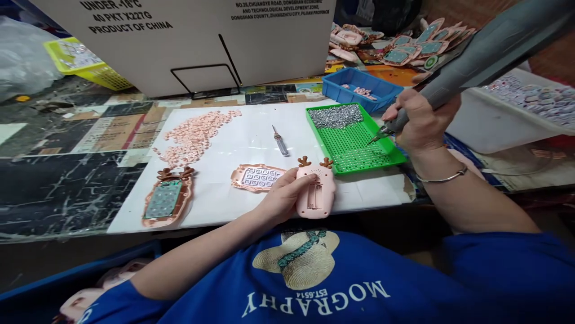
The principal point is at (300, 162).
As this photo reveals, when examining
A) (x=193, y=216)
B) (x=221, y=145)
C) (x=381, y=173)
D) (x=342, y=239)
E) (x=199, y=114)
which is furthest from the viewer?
(x=199, y=114)

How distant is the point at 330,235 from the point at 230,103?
0.510 m

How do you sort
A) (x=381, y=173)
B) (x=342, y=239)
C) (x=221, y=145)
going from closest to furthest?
(x=342, y=239) → (x=381, y=173) → (x=221, y=145)

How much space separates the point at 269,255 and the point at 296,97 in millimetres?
504

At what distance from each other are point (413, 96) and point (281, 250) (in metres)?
0.311

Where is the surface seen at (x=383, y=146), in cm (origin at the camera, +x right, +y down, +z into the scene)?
(19.2, -4.8, 32.9)

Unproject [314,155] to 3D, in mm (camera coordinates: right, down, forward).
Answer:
(32, -19, 332)

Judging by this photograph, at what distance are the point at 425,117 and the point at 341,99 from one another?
0.304m

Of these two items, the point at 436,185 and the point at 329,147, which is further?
the point at 329,147

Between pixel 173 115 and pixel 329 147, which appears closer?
pixel 329 147

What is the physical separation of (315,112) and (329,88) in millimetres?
133

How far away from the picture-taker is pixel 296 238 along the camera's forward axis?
0.718 ft

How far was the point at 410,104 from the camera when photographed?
0.166m

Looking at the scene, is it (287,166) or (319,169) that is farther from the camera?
(287,166)

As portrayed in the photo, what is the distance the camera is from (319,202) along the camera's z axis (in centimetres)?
23.9

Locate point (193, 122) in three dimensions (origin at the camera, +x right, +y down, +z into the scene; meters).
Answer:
(-0.288, -0.139, 0.381)

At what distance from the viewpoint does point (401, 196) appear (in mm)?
277

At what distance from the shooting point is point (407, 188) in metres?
0.288

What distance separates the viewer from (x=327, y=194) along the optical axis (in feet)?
0.779

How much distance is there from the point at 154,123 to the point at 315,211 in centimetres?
52.2

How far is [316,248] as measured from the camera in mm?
198

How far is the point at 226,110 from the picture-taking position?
1.339 ft

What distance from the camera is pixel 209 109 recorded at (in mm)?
415
